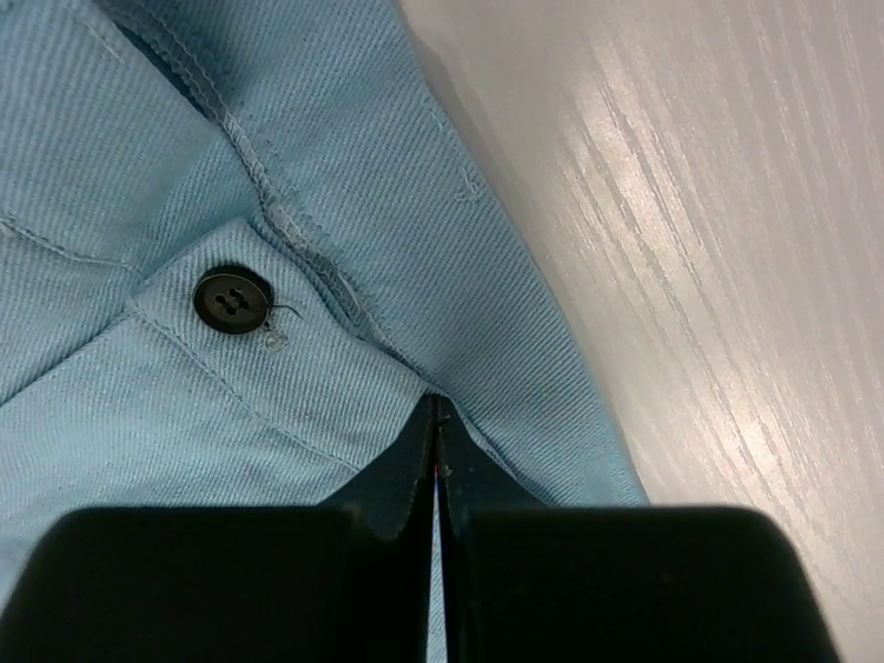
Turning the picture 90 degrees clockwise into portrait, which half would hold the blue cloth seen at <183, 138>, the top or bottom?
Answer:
Top
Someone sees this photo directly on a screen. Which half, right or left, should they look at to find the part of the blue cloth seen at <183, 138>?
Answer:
Left
